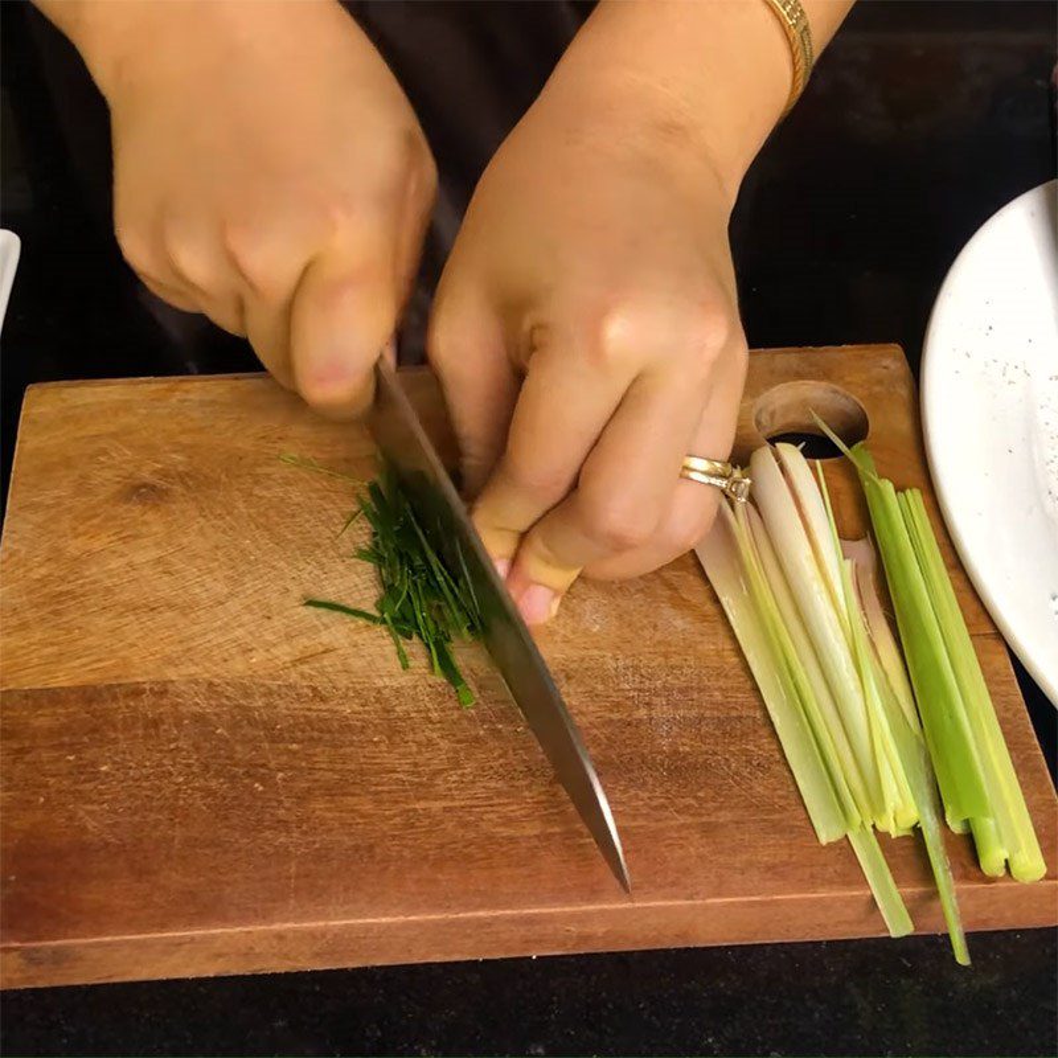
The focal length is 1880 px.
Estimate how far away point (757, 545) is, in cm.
59.8
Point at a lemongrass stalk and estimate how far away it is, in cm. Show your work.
Position in the image: (907, 766)
Opposite edges: (848, 564), (967, 964)
Apparent size = sqrt((967 - 848)**2 + (964 - 564)**2) = 417 px
Actual size ~ 12.4 cm
Depth = focal length * actual size / apparent size = 1880 * 12.4 / 417 = 55.9 cm
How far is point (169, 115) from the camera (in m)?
0.548
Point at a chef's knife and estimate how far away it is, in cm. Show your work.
Position in the image: (493, 610)
Opposite edges: (378, 364), (628, 888)
Apparent size = sqrt((628 - 378)**2 + (888 - 364)**2) = 581 px
Actual size ~ 16.6 cm
Depth = focal length * actual size / apparent size = 1880 * 16.6 / 581 = 53.7 cm
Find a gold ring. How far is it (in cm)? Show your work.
Position in the image: (717, 476)
Opposite edges: (683, 463), (749, 488)
Apparent size = sqrt((749 - 683)**2 + (488 - 463)**2) = 71 px
Actual size ~ 2.1 cm
Depth = focal length * actual size / apparent size = 1880 * 2.1 / 71 = 55.6 cm
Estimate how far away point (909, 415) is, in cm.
63.1
